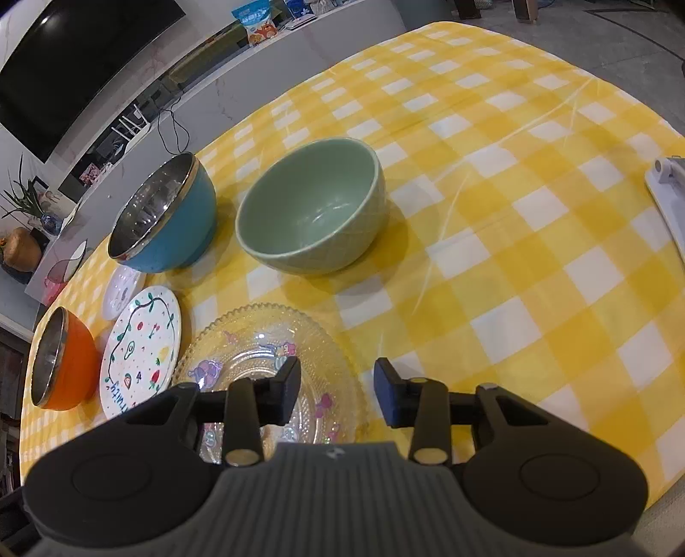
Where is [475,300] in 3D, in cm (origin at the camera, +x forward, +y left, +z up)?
(15.9, -7.3, -0.6)

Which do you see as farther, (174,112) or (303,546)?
(174,112)

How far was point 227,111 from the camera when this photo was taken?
1.290m

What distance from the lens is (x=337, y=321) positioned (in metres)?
0.190

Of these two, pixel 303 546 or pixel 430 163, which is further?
pixel 430 163

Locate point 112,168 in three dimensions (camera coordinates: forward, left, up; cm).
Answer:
(129.0, 116.8, 63.1)

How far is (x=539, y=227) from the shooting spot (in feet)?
0.521

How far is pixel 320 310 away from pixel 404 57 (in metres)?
0.342

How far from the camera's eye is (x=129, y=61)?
3.312 feet

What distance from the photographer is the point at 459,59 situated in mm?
276

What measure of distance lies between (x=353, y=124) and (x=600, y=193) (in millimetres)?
228

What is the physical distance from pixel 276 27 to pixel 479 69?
1473 mm

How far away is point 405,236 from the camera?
197mm

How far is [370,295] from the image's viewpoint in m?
0.188

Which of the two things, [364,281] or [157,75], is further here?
[157,75]

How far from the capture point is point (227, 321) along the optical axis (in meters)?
0.224

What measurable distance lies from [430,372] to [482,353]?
0.091 feet
